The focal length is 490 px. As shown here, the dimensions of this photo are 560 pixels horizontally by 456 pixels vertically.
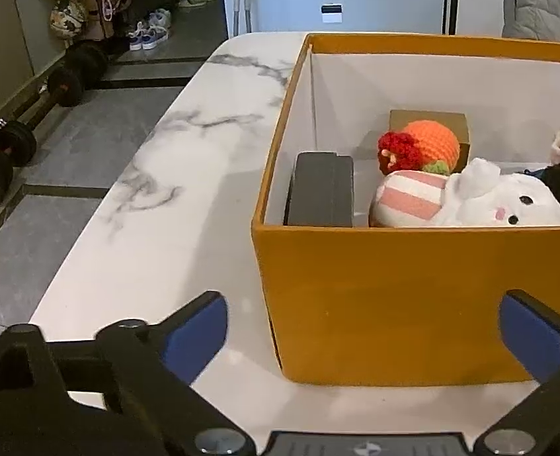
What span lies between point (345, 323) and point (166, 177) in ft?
0.814

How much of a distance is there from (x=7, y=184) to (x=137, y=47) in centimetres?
122.6

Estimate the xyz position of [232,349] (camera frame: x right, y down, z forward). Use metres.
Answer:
(-0.028, 0.068, 0.272)

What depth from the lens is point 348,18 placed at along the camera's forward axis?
1.702 meters

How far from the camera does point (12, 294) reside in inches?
49.14

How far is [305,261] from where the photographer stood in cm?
17.7

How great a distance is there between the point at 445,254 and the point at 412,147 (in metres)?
0.116

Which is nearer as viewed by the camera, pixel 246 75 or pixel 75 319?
pixel 75 319

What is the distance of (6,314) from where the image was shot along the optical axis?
1.192m

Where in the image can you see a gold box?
(433, 120)

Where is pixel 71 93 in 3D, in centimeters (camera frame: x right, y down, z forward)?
(-97.1, -57.4, 204.3)

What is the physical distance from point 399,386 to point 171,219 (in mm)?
206

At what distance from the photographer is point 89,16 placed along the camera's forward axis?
224.2cm

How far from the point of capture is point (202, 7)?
2.858m

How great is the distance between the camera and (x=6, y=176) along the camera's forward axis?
154.4cm

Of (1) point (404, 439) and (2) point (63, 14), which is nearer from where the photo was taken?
(1) point (404, 439)

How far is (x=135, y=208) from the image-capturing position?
1.239ft

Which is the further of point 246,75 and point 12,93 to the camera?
point 12,93
